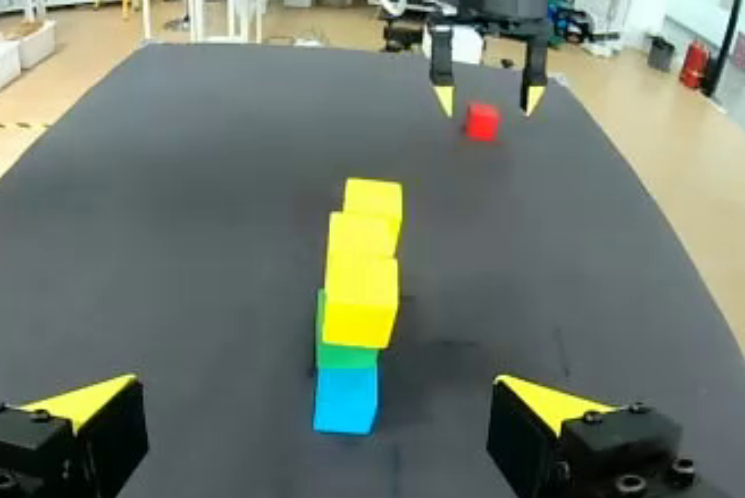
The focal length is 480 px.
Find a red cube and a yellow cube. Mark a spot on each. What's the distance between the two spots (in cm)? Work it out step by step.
Red cube: at (484, 117), depth: about 49.3 cm
Yellow cube: at (362, 287), depth: about 20.4 cm
Gap in the image plane: about 20.3 cm
Depth gap = 49.3 - 20.4 = 28.9 cm
Straight-line distance = sqrt(gap in the image plane^2 + depth gap^2) = sqrt(20.3^2 + 28.9^2) = 35.3 cm
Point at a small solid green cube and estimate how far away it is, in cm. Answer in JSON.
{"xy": [328, 355], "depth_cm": 23.2}
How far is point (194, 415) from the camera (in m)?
0.238
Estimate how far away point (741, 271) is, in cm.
149.0
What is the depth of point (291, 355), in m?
0.276
